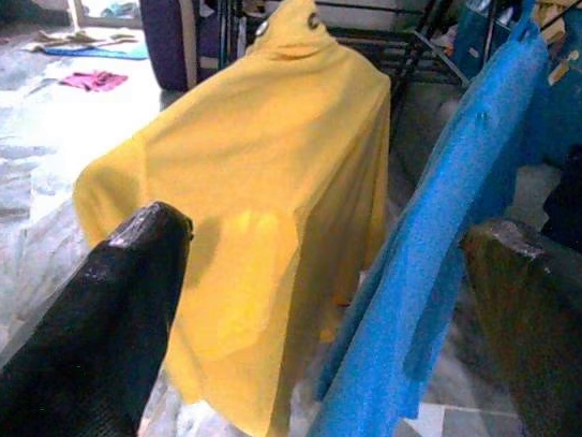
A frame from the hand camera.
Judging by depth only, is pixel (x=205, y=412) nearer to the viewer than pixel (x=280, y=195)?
No.

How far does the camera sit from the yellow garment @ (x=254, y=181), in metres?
0.33 meters.

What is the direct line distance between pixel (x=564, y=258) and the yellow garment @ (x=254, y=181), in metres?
0.27 meters.

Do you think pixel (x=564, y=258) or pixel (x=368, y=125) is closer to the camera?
Pixel (x=564, y=258).

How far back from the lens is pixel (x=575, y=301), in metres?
0.07 meters.

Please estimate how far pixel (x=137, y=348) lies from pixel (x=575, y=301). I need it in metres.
0.07 meters.

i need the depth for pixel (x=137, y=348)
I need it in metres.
0.07 meters.

